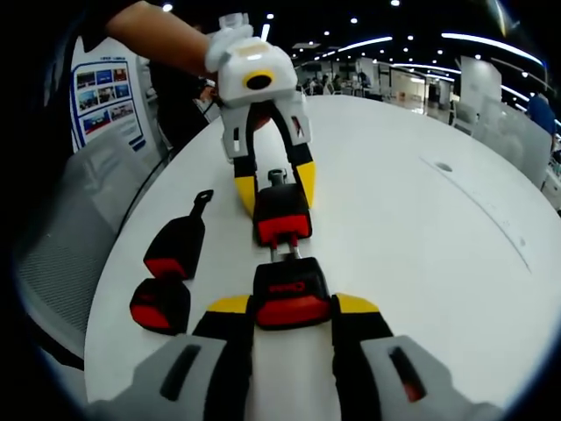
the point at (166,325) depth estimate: 9.5 centimeters
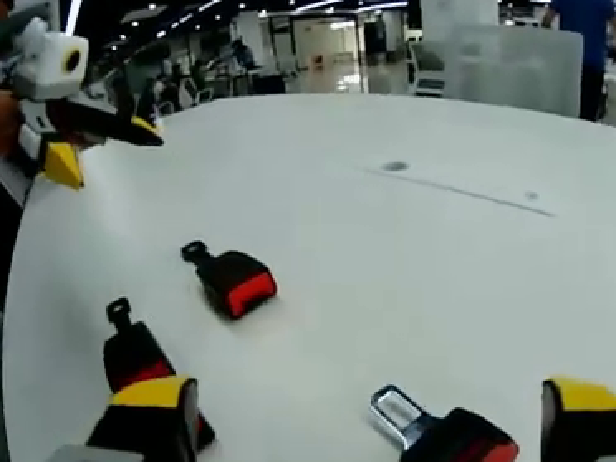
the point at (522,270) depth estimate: 26.8 centimeters
